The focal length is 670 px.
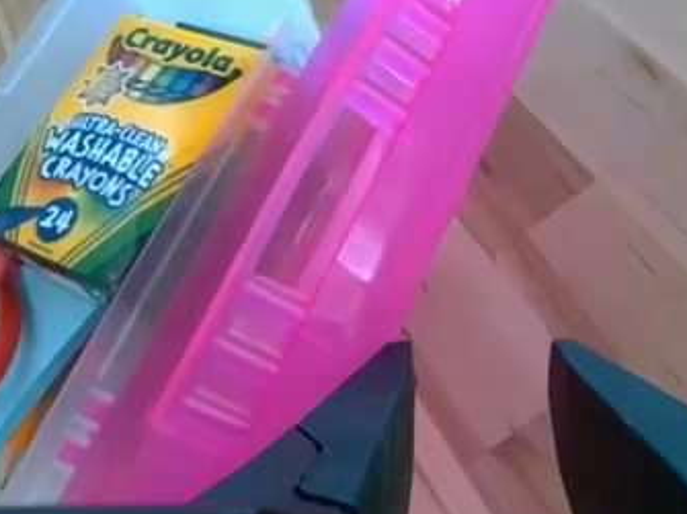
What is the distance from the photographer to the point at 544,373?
189mm

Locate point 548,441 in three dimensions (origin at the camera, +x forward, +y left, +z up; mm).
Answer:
(181, -58, -52)

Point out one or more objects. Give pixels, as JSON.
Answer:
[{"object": "yellow-green crayon box", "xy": [128, 142]}, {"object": "light-blue square", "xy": [35, 345]}]

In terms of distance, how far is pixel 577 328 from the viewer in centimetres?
19.0

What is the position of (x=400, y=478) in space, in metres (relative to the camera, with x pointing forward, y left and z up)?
(0.084, -0.008, -0.028)

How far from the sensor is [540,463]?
18.0 cm

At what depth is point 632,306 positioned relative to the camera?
18.6 cm

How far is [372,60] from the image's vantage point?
9.1 centimetres

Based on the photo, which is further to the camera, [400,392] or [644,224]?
[644,224]

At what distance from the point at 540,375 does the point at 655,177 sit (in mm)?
73

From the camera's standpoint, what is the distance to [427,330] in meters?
0.209

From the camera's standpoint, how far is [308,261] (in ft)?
0.300

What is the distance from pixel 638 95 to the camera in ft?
0.701

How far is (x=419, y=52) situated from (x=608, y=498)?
0.211 ft

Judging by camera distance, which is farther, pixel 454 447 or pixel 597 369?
pixel 454 447

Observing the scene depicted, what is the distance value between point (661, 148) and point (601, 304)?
57 millimetres

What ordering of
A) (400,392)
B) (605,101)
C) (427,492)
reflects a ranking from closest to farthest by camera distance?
(400,392)
(427,492)
(605,101)
